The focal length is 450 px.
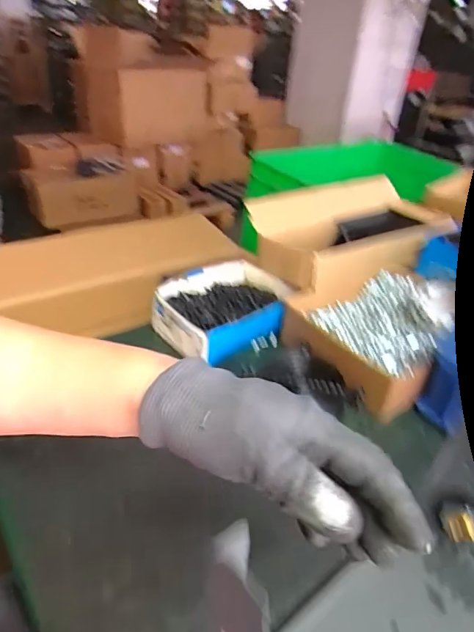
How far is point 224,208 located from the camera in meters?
2.77

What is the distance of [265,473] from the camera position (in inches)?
8.13

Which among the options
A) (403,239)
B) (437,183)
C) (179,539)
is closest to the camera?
(179,539)

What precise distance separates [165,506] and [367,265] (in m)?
0.40

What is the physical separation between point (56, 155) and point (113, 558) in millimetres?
2415

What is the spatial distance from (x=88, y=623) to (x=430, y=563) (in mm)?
236

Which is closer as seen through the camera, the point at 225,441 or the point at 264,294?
the point at 225,441

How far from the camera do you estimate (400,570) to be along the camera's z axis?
31.8 cm

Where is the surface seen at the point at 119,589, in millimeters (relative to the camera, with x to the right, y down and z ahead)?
(-79, 183, 300)

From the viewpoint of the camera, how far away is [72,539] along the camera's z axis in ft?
1.06

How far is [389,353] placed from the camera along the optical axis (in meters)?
0.51

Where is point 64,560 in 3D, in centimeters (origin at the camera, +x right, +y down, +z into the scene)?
(-12.1, 17.3, 31.5)

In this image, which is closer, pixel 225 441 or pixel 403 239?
pixel 225 441

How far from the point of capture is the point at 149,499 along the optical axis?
33.5 centimetres

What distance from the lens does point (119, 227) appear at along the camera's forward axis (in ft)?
3.39

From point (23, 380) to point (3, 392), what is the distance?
0.047ft

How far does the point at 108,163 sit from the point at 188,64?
0.72m

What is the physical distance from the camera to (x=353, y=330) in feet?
1.79

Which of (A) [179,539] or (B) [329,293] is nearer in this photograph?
(A) [179,539]

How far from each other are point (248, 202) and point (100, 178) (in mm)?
1907

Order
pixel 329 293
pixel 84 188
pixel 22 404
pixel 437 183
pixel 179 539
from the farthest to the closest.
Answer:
pixel 84 188, pixel 437 183, pixel 329 293, pixel 179 539, pixel 22 404

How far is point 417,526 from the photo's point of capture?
0.21 meters

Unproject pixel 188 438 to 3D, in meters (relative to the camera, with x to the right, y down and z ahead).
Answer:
(-0.023, 0.059, 0.216)
